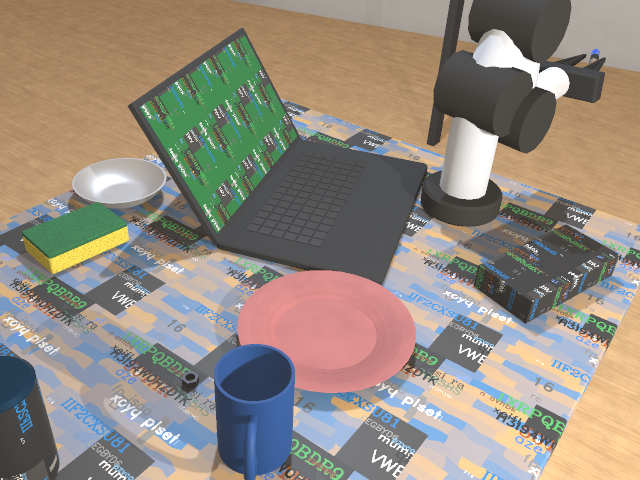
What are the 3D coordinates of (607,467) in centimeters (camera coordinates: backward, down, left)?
(-149.8, 52.3, -66.0)

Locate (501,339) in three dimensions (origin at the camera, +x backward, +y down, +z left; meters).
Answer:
(-0.787, 0.120, -0.219)

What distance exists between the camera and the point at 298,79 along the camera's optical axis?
11.009ft

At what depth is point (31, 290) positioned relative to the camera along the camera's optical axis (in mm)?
814

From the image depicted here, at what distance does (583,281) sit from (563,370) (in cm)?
15.6

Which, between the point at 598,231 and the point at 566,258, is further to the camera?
the point at 598,231

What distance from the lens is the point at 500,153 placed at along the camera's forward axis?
2.79 meters

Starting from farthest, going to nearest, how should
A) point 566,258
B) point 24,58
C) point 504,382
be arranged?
point 24,58
point 566,258
point 504,382

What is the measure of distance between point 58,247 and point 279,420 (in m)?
0.42

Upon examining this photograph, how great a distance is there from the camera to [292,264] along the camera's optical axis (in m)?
0.88

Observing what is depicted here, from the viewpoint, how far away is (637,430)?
159.1cm

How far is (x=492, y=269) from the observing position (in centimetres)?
84.0

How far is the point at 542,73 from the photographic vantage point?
3.357 ft

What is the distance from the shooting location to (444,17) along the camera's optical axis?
3.99 metres

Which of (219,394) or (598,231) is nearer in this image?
(219,394)

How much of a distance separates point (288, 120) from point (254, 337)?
1.689 feet

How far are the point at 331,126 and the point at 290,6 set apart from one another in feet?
11.07
